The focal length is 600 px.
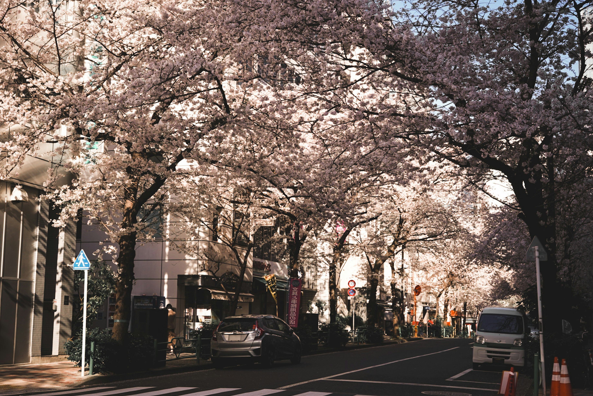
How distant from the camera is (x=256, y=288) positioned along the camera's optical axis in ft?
120

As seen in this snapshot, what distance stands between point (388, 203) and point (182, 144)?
73.9 feet

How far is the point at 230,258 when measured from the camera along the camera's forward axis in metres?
33.0

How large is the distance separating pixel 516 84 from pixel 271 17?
634 centimetres

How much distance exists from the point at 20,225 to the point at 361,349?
20.0m

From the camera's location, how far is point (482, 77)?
1382 centimetres

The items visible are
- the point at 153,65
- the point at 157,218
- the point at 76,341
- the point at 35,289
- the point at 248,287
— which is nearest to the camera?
the point at 153,65

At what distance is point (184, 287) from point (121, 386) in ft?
54.8

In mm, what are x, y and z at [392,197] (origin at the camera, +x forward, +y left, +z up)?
(35265, -5588, 56)

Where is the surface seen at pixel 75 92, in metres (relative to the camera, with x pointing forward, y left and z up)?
(15.03, 5.50, 2.63)

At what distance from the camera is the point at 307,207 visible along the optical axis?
23905mm

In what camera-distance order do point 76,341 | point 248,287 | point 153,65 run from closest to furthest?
point 153,65 → point 76,341 → point 248,287

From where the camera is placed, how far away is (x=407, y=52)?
12.3m

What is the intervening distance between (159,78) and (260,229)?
23.9 metres

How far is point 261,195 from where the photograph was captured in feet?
85.5

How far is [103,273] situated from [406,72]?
60.3 feet

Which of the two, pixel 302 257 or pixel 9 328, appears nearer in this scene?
pixel 9 328

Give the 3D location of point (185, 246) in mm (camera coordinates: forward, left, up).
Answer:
(29186, 5349, -2324)

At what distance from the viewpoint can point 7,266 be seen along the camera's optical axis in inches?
728

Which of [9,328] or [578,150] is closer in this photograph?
[578,150]

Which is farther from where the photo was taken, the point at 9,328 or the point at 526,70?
the point at 9,328

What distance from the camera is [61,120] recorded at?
15215 millimetres

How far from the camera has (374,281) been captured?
128 ft
